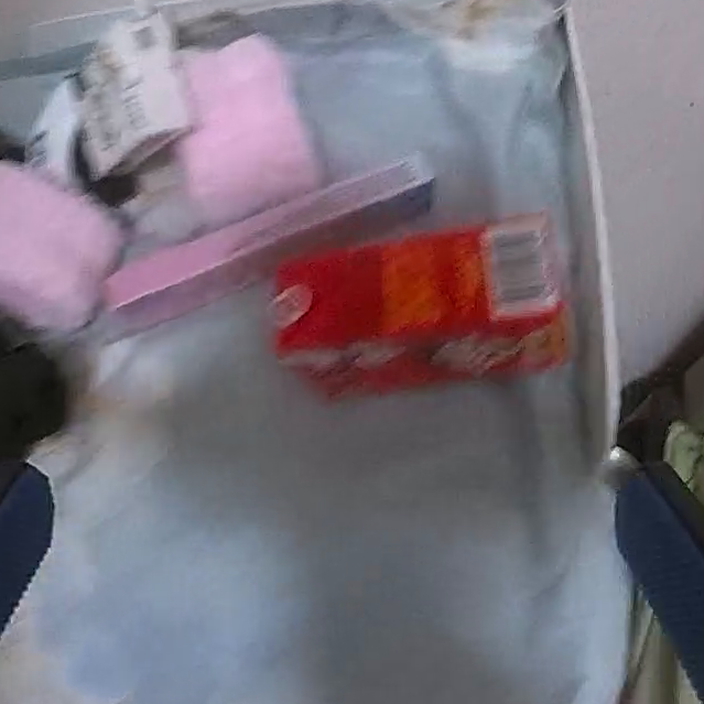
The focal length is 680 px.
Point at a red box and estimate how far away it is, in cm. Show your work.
Pixel: (418, 309)
Endpoints: (274, 331), (559, 290)
Apparent size = √((559 - 274)² + (331 - 290)²) = 288 px
True size ≈ 7.5 cm
Depth = focal length · true size / apparent size = 680 · 7.5 / 288 = 17.7 cm
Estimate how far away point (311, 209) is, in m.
0.22
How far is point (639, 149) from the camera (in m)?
0.31
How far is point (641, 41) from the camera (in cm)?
24.9
